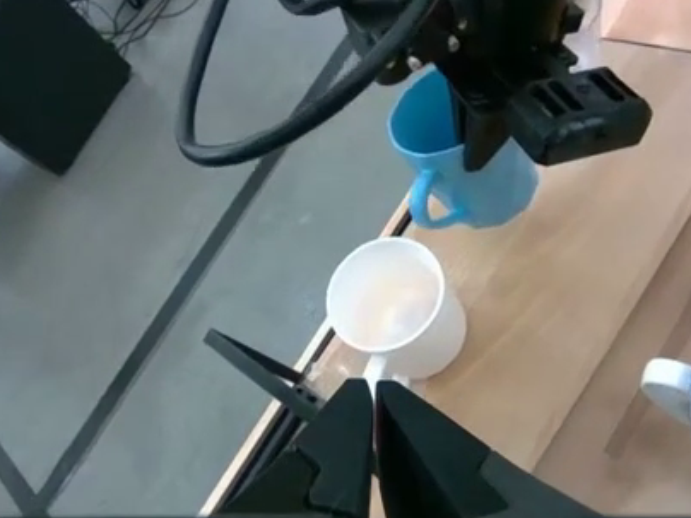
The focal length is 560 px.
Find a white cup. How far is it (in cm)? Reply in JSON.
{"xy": [394, 306], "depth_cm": 38.0}
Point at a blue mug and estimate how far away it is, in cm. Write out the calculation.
Location: (484, 195)
Opposite edges: (391, 114), (507, 220)
Size in the image = sqrt((507 - 391)^2 + (220 - 114)^2) = 157 px
Physical size: about 11.5 cm
Depth = focal length * physical size / size in the image = 560 * 11.5 / 157 = 41.0 cm
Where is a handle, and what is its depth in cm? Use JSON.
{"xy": [667, 383], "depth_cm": 32.0}
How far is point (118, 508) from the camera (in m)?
1.642
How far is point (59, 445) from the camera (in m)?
1.867
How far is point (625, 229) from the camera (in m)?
0.418
